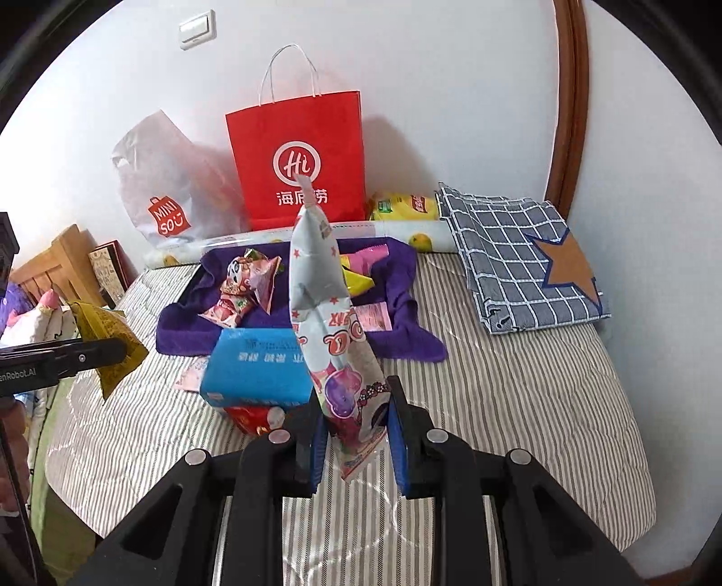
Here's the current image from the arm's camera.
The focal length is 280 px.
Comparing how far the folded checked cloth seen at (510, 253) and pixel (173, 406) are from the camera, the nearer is pixel (173, 406).
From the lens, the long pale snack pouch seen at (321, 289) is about 0.089 m away.
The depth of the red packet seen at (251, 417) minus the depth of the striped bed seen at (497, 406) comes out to -0.041 m.
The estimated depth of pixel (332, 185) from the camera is 0.439 m.
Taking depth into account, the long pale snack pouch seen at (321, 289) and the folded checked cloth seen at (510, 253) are 0.420 m apart.
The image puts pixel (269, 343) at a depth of 0.267 m.
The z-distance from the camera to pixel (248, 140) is 0.380 m.
